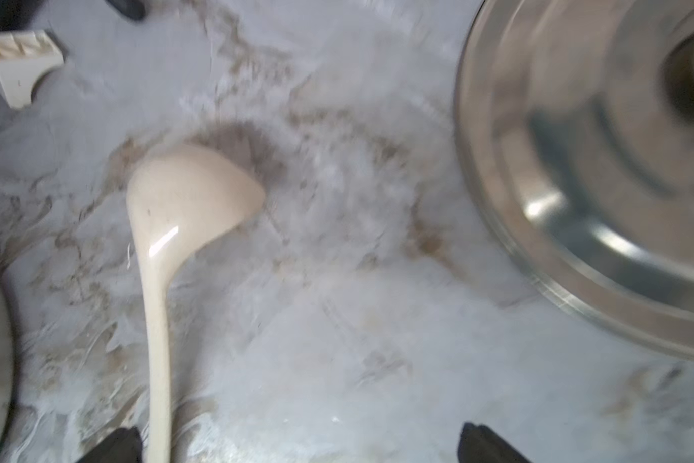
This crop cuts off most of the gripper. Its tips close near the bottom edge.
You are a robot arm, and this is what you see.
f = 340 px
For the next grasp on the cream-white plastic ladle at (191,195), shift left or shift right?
left

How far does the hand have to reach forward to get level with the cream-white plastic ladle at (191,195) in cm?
12.1 cm

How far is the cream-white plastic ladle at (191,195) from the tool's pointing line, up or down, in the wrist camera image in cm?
2.8 cm up

